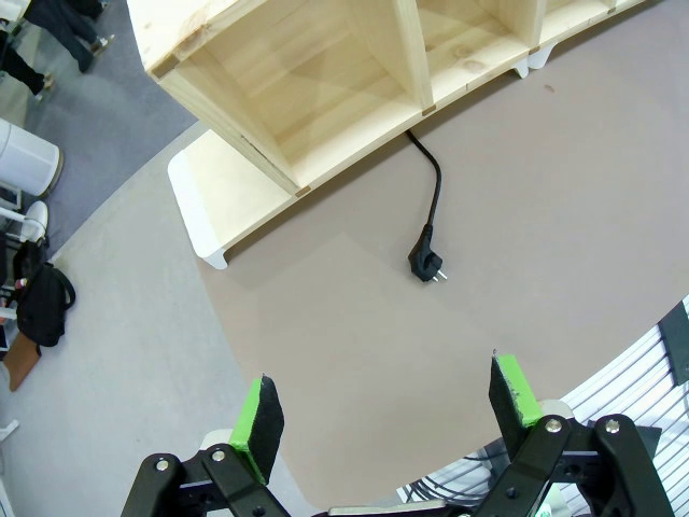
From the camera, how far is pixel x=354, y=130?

About 47.6 centimetres.

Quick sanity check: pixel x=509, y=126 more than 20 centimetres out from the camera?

Yes

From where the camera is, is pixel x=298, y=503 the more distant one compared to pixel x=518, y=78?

Yes

